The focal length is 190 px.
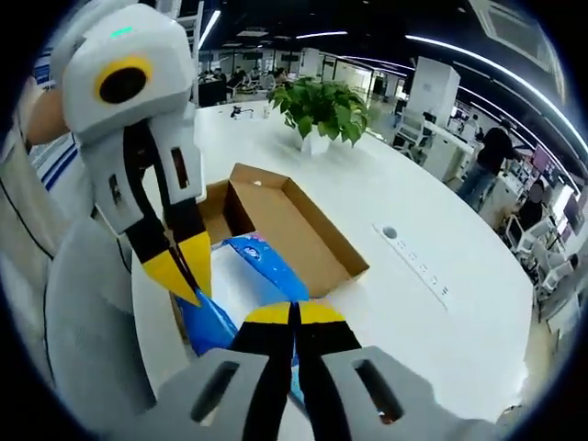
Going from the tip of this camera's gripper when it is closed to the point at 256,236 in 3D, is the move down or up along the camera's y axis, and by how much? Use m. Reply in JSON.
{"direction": "up", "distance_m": 0.038}

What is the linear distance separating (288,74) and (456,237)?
7.06 m

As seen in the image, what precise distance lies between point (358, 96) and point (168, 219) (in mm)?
712

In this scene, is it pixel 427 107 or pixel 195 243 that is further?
pixel 427 107

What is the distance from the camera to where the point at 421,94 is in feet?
11.74

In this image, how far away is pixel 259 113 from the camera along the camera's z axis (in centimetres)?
118.1

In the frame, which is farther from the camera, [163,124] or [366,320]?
[366,320]

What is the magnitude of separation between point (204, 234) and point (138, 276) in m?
0.34

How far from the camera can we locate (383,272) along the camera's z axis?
1.195 ft

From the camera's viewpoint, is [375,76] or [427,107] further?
[375,76]

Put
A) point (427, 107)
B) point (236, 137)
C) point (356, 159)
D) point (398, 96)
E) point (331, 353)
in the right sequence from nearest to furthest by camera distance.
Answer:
point (331, 353) < point (356, 159) < point (236, 137) < point (427, 107) < point (398, 96)

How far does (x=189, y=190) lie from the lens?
0.342 ft

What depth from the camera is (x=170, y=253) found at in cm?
9.6

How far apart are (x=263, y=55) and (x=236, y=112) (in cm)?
615.2

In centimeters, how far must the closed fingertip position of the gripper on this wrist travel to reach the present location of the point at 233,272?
5.9

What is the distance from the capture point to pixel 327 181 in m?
0.59

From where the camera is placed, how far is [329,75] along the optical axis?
546.9cm

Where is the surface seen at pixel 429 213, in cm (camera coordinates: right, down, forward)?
(45.3, -1.2, 53.6)

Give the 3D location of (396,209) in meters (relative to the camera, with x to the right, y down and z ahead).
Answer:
(0.307, -0.025, 0.528)

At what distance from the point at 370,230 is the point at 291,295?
0.37 metres

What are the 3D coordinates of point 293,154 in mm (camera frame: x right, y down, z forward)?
(-4, -237, 709)

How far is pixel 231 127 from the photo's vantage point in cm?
92.5

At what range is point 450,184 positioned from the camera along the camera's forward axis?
2.44 m

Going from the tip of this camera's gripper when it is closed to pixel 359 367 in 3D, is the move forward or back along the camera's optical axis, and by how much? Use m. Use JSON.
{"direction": "back", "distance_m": 0.078}

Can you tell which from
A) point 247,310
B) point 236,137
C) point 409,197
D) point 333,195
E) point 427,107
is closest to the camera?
point 247,310

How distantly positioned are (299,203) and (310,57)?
7.22 m

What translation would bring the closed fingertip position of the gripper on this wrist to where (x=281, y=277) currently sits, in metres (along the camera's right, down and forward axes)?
(-0.021, -0.009, 0.015)
